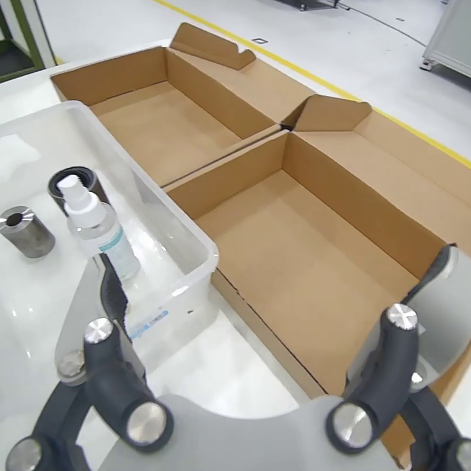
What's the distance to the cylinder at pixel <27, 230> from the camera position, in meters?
0.289 meters
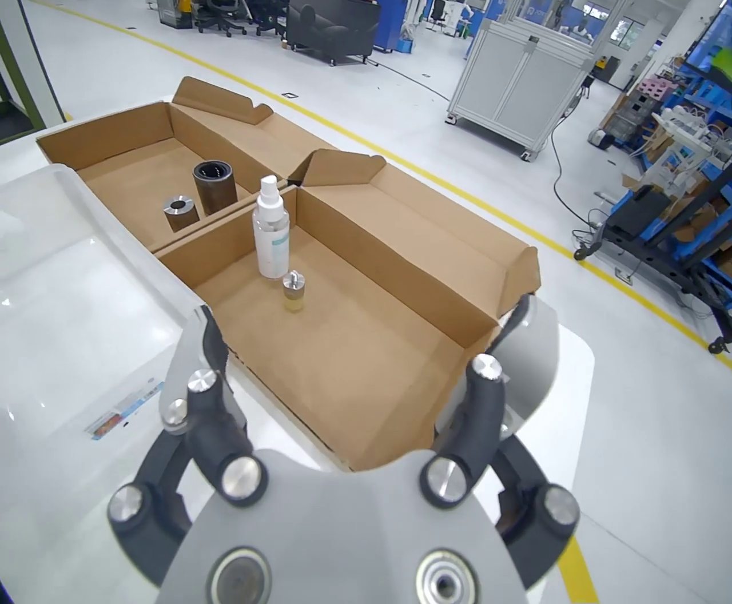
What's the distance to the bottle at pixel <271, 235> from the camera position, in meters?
0.306 meters
